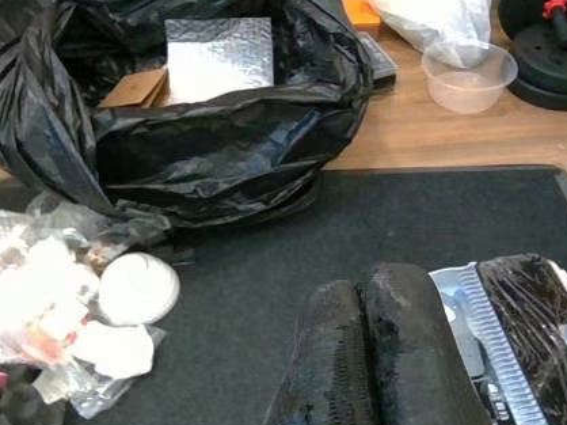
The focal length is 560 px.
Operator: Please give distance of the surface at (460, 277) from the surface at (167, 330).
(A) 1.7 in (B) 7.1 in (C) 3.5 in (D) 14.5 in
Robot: (D)
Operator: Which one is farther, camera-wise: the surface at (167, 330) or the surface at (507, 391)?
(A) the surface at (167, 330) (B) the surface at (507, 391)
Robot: (A)
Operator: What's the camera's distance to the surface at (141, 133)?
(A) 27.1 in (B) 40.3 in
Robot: (A)
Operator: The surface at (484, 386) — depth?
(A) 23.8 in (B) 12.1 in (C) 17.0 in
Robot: (A)
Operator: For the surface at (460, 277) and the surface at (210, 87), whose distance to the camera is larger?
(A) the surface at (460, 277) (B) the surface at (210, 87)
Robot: (B)
